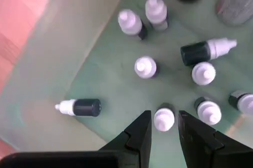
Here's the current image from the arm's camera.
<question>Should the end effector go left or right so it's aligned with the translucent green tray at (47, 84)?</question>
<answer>left</answer>
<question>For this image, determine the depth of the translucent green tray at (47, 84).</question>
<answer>192mm</answer>
